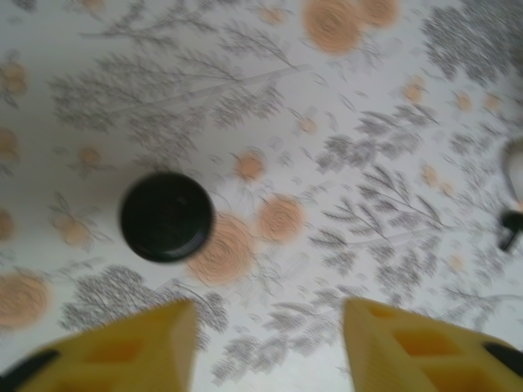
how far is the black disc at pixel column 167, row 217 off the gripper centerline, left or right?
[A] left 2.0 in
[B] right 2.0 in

A

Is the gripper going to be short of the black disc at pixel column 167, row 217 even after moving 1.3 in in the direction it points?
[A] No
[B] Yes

B

